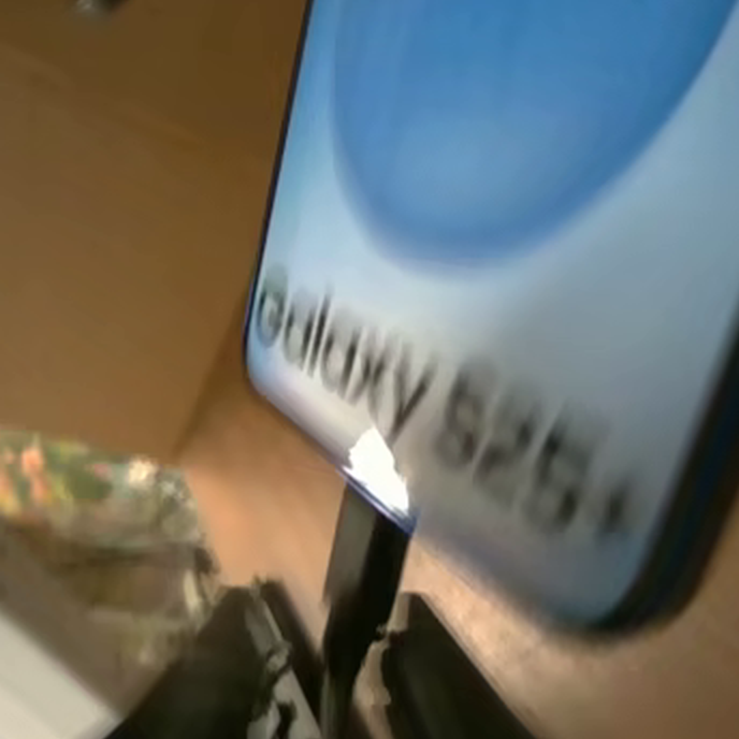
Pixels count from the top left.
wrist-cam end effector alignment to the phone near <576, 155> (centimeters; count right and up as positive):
(2, 6)
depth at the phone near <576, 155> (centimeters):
6
